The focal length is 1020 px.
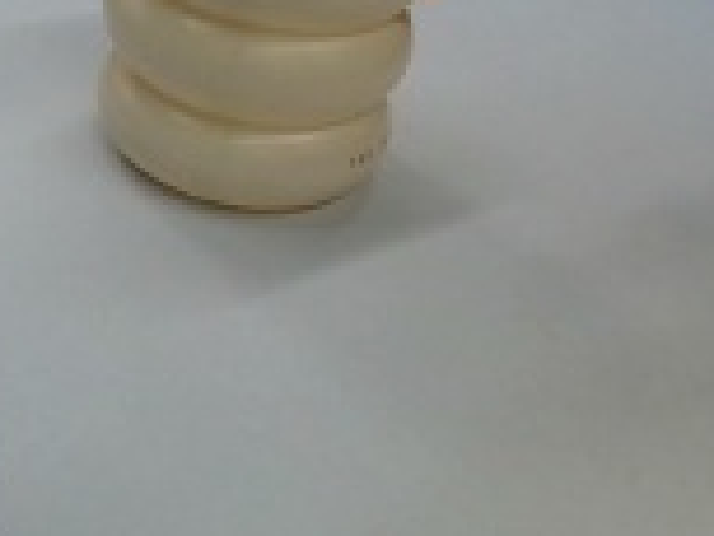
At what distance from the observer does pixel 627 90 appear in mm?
492

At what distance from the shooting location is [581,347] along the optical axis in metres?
0.322

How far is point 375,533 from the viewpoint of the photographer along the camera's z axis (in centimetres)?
24.3

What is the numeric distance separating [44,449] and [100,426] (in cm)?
1.6

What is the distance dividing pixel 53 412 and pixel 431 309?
0.404ft

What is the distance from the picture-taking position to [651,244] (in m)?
0.382

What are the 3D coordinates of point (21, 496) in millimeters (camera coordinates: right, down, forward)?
(-77, 53, 229)

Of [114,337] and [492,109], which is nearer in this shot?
[114,337]

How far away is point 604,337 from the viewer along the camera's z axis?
32.9 cm

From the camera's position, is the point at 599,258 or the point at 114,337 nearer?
the point at 114,337

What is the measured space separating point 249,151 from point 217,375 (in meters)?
0.078

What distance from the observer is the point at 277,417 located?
10.52 inches

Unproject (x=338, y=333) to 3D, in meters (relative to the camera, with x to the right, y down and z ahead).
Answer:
(-0.006, 0.020, 0.301)

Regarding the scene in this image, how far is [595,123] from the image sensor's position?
0.456 meters

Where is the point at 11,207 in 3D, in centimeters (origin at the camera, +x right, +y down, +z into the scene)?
(-10.8, -1.9, 31.4)

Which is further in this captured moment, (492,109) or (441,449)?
(492,109)

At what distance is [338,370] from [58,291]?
0.083 metres

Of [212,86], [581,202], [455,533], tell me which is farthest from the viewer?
[581,202]

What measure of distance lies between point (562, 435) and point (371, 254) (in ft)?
0.294

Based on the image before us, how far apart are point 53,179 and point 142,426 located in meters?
0.112

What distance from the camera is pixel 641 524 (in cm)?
26.6

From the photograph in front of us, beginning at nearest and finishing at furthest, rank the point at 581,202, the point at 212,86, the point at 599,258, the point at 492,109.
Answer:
the point at 212,86
the point at 599,258
the point at 581,202
the point at 492,109

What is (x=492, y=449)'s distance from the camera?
0.276 meters
